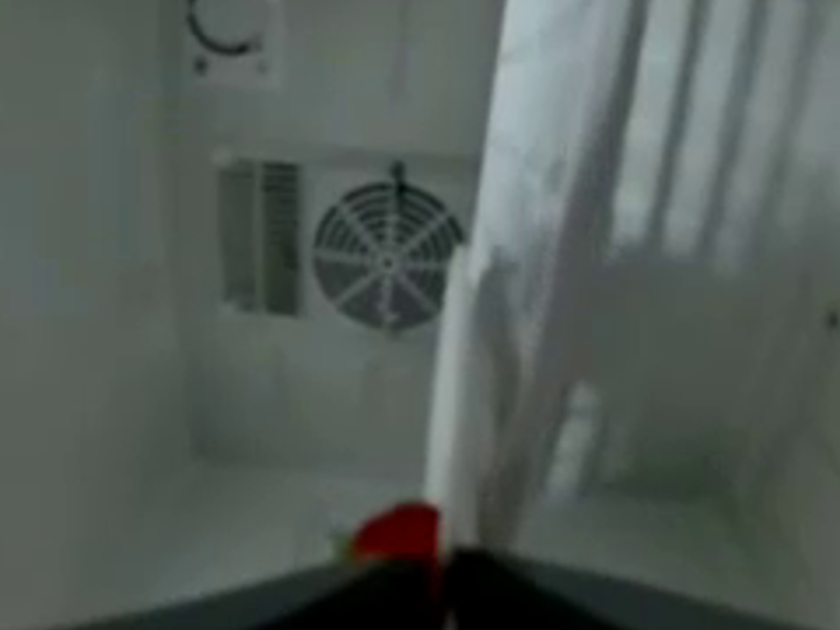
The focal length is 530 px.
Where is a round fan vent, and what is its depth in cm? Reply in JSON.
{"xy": [390, 236], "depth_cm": 26.8}
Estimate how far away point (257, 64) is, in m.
0.24
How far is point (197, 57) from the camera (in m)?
0.24
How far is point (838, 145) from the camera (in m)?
0.25
